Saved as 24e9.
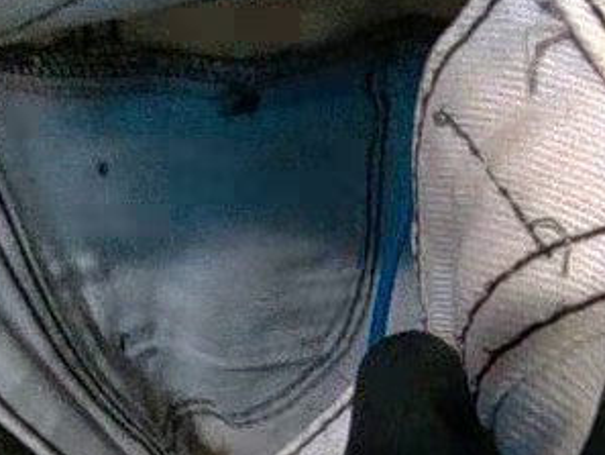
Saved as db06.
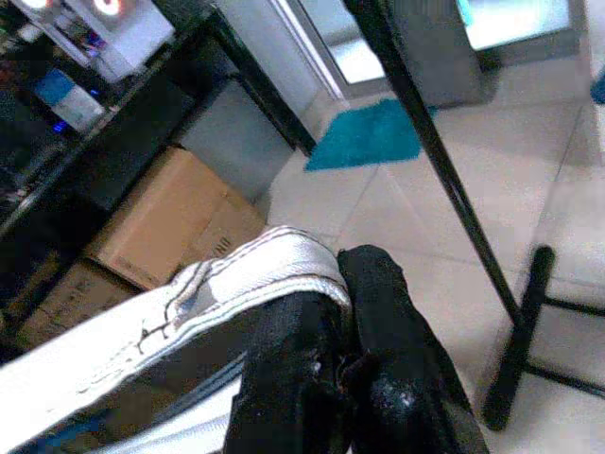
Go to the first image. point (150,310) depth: 181 mm
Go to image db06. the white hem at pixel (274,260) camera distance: 84 mm
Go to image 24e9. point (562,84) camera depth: 65 mm
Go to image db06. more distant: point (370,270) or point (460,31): Point (460,31)
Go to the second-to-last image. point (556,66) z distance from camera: 66 mm
